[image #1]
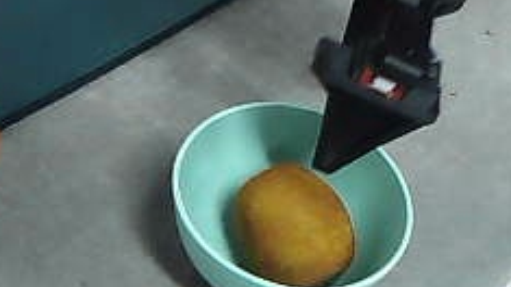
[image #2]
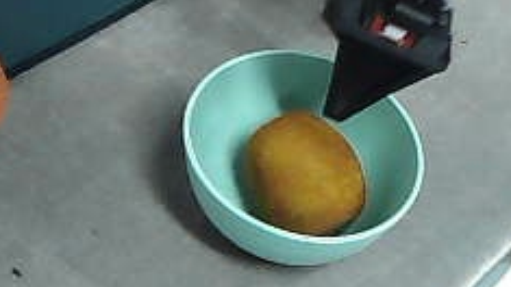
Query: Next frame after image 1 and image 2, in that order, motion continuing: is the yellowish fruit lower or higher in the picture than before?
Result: Higher
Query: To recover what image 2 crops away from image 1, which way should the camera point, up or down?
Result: Up
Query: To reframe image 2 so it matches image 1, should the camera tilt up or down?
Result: Up
